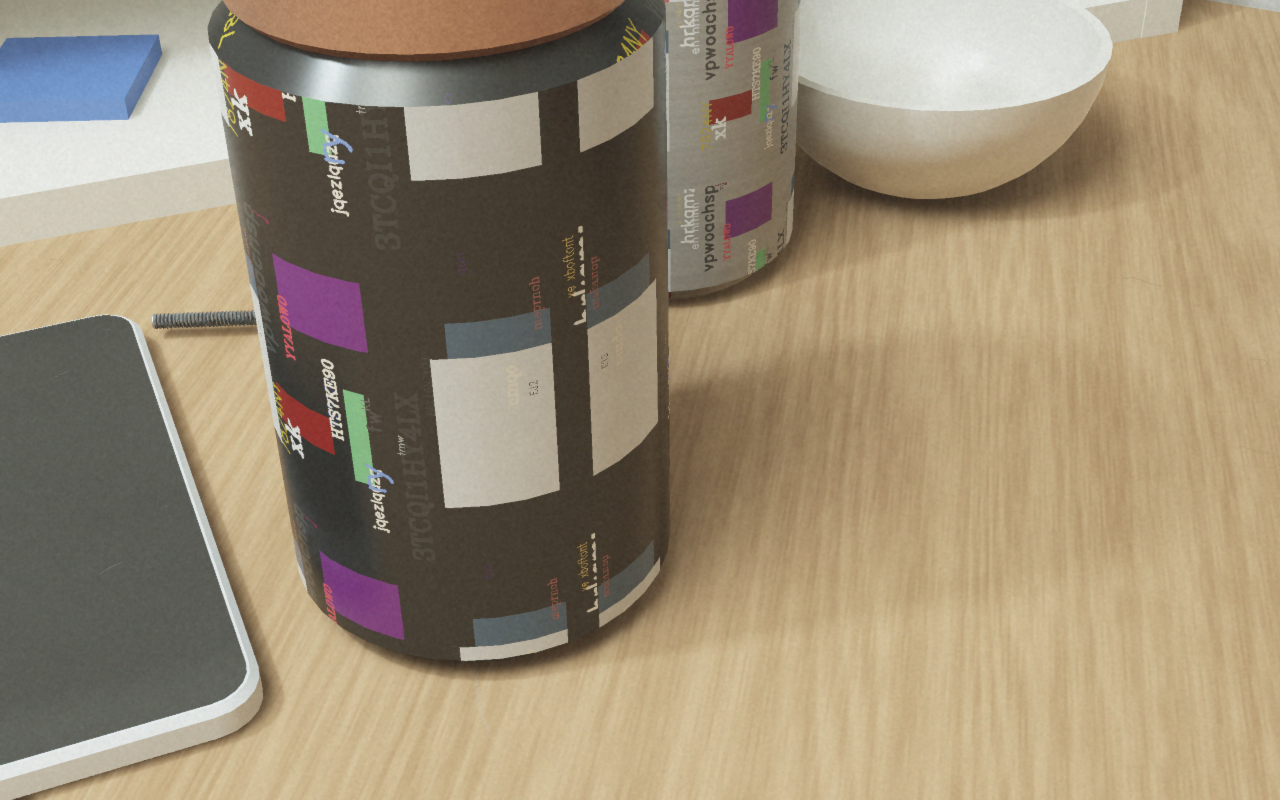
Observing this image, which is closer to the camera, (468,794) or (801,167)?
(468,794)

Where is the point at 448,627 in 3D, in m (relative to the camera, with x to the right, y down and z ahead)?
(-0.035, 0.041, 0.313)

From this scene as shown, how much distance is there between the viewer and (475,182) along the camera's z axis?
262 mm

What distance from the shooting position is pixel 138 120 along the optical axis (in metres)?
0.491

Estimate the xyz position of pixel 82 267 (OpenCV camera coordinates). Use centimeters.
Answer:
(-14.6, -3.5, 45.1)

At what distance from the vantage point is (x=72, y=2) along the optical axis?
566 mm

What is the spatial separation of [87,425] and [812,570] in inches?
6.36

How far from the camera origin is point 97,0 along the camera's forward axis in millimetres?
567

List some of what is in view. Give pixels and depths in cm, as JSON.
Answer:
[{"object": "bowl", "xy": [943, 73], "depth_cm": 51.1}]

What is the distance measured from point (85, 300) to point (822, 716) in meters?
0.229

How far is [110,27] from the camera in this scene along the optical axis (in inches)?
21.57

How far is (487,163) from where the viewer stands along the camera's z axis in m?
0.261

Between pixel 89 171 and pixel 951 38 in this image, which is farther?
pixel 951 38

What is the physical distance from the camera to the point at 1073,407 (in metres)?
0.391

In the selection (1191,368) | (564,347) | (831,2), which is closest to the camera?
(564,347)

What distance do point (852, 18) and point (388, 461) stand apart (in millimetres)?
269

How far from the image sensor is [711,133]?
402 millimetres

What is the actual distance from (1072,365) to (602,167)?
0.173 meters
